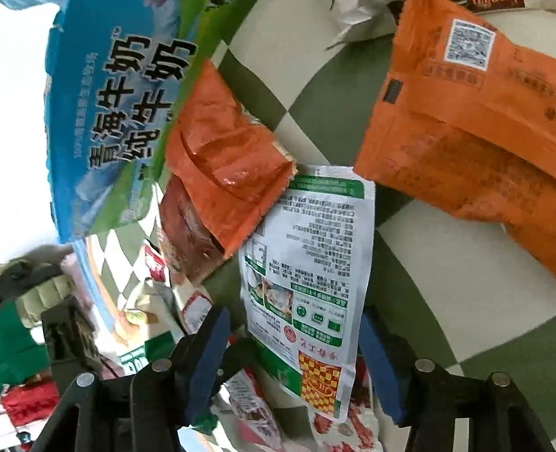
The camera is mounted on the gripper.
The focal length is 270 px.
The camera sees point (110, 102) at a depth of 138mm.
Between point (461, 260) and point (246, 24), the object deeper in the scene is point (246, 24).
Point (341, 240) lies at roughly 108mm from the camera.
The distance from the camera to point (313, 214) comes out to 116mm.
The camera depth at point (484, 330) is 76mm.
The Euclidean distance from point (246, 24) to point (313, 214) measures 120mm.
